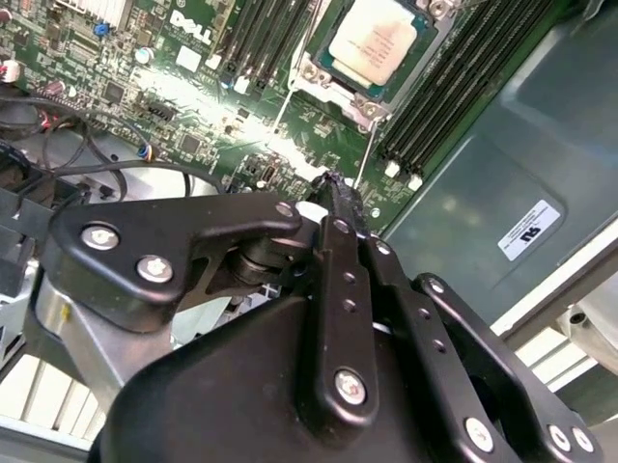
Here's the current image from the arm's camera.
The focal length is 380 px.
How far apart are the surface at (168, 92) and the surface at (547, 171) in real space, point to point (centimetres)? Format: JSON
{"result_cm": 23.3}
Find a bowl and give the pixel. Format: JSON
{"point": null}
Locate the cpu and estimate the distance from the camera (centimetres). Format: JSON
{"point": [373, 41], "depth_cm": 23.2}
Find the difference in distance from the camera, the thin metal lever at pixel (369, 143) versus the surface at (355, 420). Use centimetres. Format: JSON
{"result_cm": 21.2}
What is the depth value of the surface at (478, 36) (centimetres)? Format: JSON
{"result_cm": 23.6}
